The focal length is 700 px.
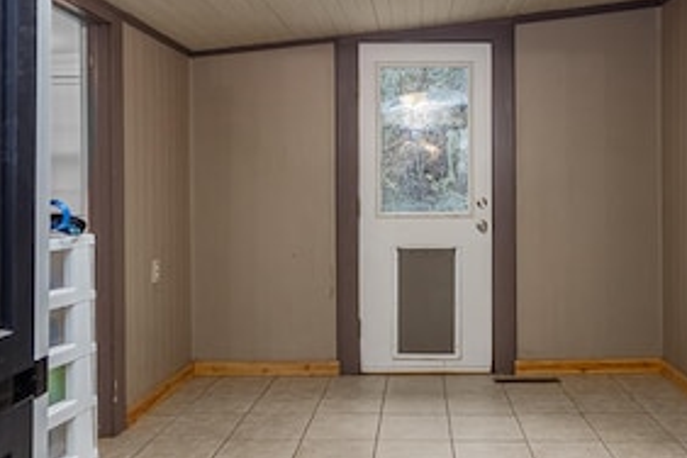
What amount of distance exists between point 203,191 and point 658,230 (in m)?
2.81

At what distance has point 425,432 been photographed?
3.17 meters

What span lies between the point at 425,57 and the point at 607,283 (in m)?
1.78

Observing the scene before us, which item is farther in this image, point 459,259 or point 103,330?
point 459,259

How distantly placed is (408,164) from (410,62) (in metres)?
0.62

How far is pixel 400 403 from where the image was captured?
145 inches

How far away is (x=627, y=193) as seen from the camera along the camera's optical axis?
162 inches

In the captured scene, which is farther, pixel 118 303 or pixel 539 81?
pixel 539 81

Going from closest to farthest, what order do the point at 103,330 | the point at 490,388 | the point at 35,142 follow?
the point at 35,142, the point at 103,330, the point at 490,388

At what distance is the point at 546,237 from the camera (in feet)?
13.8

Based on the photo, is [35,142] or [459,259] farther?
[459,259]

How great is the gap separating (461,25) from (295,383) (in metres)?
2.38

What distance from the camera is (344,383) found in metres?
4.16

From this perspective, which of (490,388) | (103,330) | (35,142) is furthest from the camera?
(490,388)

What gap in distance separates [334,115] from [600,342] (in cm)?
215

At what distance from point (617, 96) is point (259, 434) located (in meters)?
2.84

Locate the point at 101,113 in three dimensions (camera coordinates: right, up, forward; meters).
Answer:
(-1.10, 0.52, 3.40)

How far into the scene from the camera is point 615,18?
4141 mm

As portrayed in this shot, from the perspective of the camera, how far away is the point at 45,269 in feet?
3.18

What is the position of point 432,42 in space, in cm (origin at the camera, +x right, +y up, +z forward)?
(56, 113, 434)

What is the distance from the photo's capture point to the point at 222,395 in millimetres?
3961

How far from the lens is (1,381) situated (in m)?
0.85

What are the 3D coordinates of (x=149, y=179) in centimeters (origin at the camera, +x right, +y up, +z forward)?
(-101, 25, 389)
